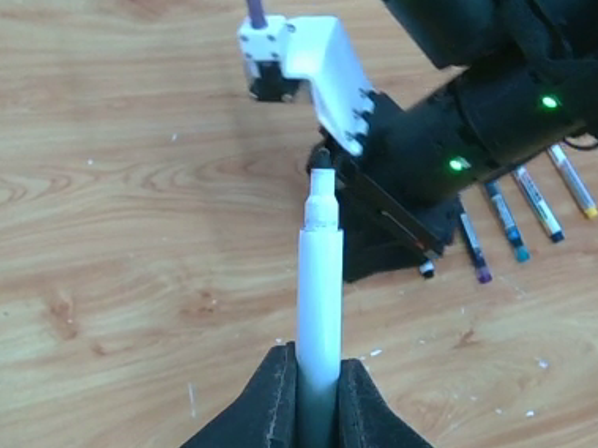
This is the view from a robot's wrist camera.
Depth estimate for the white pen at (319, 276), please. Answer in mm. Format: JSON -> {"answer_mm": 123}
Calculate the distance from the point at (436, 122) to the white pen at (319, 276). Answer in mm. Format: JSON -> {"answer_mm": 219}
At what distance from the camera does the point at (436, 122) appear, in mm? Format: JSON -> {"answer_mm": 322}
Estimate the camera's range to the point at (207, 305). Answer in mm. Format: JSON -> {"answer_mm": 416}
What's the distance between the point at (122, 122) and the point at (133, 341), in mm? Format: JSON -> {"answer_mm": 170}
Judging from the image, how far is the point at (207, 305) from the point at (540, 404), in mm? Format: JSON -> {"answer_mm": 256}
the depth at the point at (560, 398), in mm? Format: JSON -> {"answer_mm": 448}
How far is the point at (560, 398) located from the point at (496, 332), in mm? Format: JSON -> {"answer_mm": 69}
